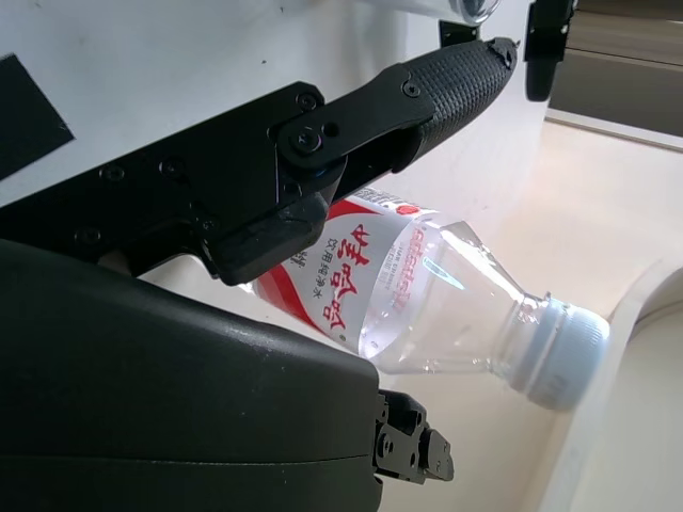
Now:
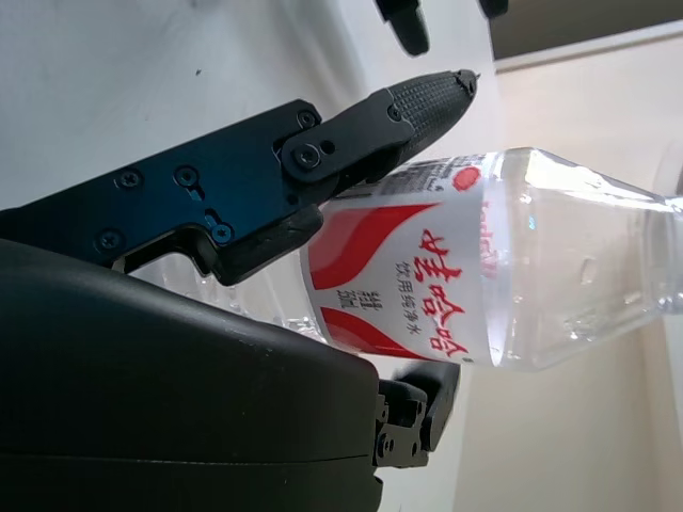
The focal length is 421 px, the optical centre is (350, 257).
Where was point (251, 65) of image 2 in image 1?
[308, 64]
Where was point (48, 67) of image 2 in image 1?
[153, 32]
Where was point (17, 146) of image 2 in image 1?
[111, 83]
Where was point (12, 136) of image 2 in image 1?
[110, 75]
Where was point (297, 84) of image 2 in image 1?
[341, 89]
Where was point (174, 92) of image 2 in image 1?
[237, 71]
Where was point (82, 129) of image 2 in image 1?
[159, 82]
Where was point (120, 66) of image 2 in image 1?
[204, 42]
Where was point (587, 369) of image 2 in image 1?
[500, 413]
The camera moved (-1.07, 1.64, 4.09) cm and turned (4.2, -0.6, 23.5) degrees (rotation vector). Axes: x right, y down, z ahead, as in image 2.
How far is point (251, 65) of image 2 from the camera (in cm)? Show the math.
In image 1: (308, 64)
Lens distortion: small
Corrected for the turn = (308, 64) rotated by (-4.2, 0.6, -23.5) degrees = (248, 130)
Parallax in y = 130 - 65 = 65 px
Pixels from centre = 130 - 257 = -127 px
Depth = (focal length × move down - pixels from centre × move ahead) / parallax = (421 × 1.64 - (-127) × 4.09) / 65 = (690.44 - (-519.43)) / 65 = 1209.87 / 65 = 18.6 cm
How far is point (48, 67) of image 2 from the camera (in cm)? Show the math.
In image 1: (153, 32)
Lens distortion: small
Corrected for the turn = (153, 32) rotated by (-4.2, 0.6, -23.5) degrees = (99, 162)
Parallax in y = 162 - 67 = 95 px
Pixels from centre = 162 - 257 = -95 px
Depth = (focal length × move down - pixels from centre × move ahead) / parallax = (421 × 1.64 - (-95) × 4.09) / 95 = (690.44 - (-388.55)) / 95 = 1078.99 / 95 = 11.4 cm
